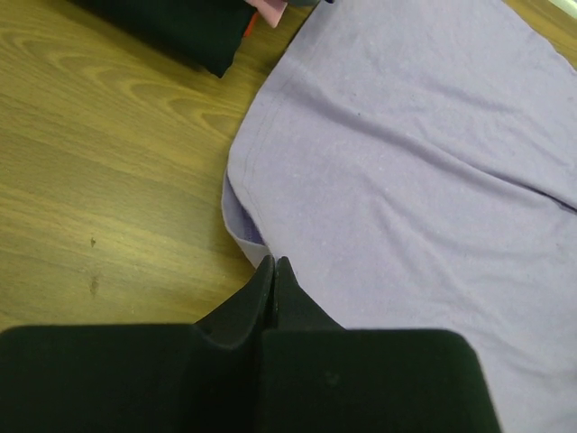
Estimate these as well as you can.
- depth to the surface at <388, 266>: 10.7 inches.
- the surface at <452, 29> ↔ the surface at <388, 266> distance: 9.8 inches.
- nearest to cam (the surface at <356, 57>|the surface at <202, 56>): The surface at <202, 56>.
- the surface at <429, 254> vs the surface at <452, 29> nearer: The surface at <429, 254>.
